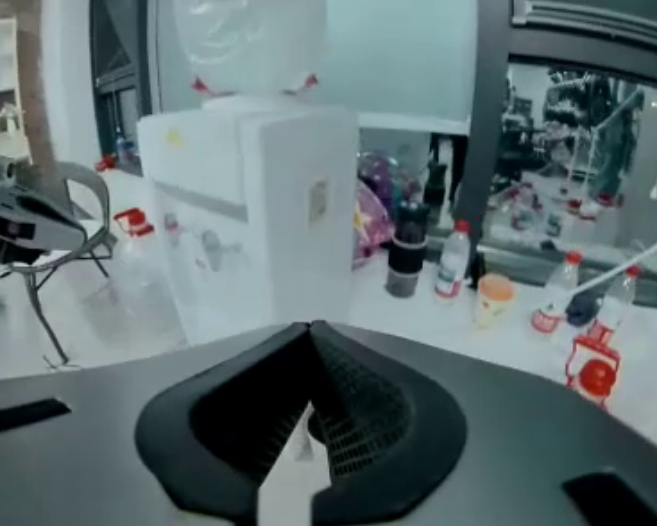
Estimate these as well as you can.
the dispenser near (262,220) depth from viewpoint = 0.31 metres
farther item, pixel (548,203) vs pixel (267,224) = pixel (548,203)
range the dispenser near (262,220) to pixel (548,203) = 0.93 metres
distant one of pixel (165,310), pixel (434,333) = pixel (165,310)
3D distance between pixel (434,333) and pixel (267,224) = 0.51 metres
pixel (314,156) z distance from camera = 0.35 metres
